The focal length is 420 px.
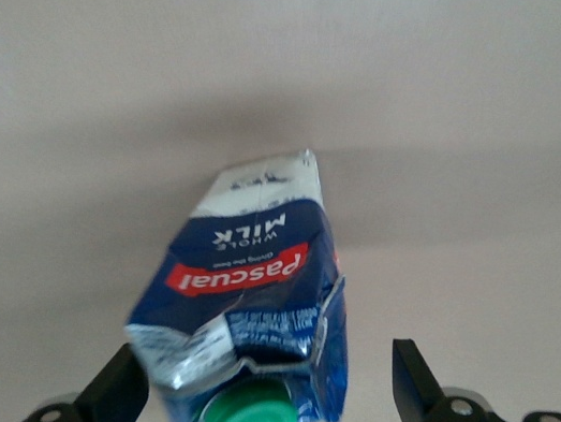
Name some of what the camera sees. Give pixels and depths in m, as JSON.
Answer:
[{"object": "milk", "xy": [247, 279], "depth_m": 0.154}]

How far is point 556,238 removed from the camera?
0.325 m

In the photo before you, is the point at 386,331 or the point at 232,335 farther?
the point at 386,331

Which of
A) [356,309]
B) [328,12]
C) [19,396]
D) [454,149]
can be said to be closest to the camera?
[328,12]

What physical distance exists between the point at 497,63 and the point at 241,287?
0.245 m

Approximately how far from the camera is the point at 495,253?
0.331 meters

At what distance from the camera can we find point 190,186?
315 millimetres

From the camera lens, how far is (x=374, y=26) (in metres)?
0.271

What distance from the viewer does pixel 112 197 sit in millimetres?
319

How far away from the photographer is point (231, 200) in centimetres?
23.7

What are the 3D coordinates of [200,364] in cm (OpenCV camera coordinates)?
(-2.5, 4.8, 13.1)

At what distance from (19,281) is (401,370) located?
329 mm

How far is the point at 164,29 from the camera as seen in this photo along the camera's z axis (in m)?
0.275

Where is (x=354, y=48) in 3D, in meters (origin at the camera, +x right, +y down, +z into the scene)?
(0.050, -0.110, 0.277)

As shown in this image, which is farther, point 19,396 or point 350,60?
point 19,396

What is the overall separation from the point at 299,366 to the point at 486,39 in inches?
10.04

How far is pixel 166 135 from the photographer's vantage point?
30.1cm
